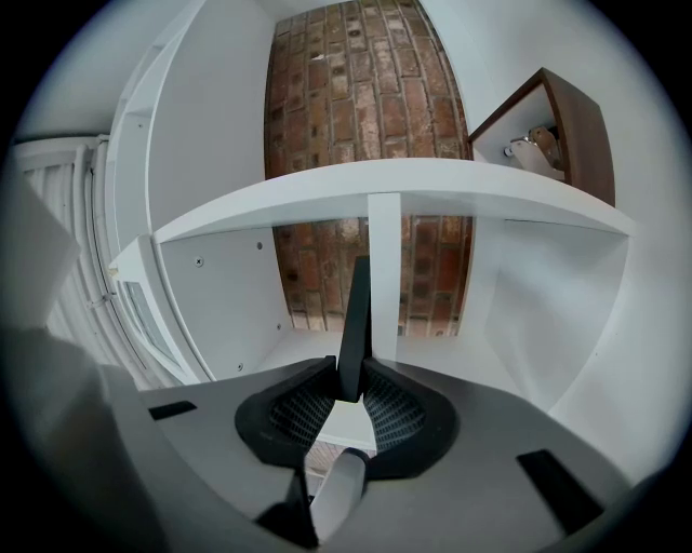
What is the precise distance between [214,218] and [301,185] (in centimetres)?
7.3

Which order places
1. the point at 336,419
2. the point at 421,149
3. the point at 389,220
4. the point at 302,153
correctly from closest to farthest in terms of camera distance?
the point at 389,220
the point at 336,419
the point at 421,149
the point at 302,153

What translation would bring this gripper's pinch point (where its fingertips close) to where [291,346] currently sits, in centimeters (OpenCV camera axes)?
(-12.3, 10.6, 23.3)

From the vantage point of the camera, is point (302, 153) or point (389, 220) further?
point (302, 153)

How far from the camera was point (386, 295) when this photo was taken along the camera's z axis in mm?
82

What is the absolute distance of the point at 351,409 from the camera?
0.643ft

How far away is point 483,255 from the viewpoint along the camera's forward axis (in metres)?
0.260

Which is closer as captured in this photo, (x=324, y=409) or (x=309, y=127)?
(x=324, y=409)

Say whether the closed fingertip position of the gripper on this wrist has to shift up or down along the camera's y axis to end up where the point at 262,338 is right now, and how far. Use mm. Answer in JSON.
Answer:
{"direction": "down", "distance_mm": 74}

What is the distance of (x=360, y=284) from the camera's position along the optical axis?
13.4cm

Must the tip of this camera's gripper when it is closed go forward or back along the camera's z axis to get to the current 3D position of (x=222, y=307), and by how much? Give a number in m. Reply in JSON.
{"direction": "forward", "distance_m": 0.104}

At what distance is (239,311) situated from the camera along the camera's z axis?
0.245 meters

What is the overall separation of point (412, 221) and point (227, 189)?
1.221 ft

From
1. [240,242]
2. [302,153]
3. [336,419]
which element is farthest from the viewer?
[302,153]

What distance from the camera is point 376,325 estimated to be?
88 mm

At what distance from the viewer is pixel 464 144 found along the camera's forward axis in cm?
26.2

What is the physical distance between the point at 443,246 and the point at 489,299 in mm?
154

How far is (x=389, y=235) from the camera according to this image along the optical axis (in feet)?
0.240

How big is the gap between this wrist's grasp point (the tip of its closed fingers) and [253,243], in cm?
26.9

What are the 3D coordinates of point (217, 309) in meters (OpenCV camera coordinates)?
(-0.196, 0.050, 0.203)

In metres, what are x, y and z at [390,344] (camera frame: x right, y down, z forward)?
(0.025, 0.041, 0.091)

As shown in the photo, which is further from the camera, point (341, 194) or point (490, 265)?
point (490, 265)

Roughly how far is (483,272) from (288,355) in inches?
16.96

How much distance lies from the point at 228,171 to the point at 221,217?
0.231 metres

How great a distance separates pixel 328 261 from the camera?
1.358ft

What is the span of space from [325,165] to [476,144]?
0.312 metres

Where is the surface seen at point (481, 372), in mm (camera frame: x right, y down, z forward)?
(233, 170, 215)
